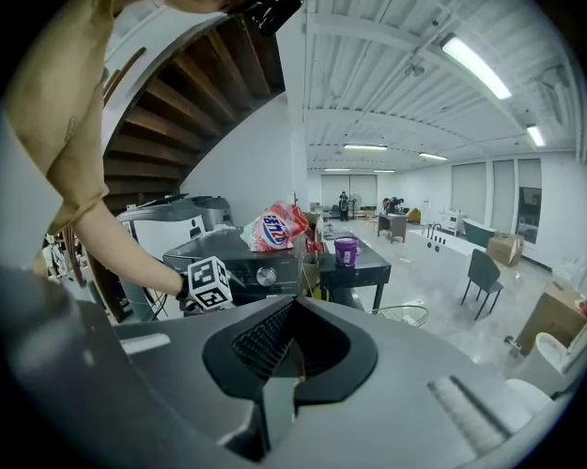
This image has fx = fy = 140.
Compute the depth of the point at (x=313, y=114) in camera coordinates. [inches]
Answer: 77.8 in
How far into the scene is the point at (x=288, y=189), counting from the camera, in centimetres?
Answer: 176.1 cm
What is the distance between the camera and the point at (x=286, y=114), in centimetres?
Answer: 148.7 cm
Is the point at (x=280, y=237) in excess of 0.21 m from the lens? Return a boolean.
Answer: True
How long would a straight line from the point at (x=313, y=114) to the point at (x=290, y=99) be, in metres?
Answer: 0.766 m
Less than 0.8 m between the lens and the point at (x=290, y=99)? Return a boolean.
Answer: False
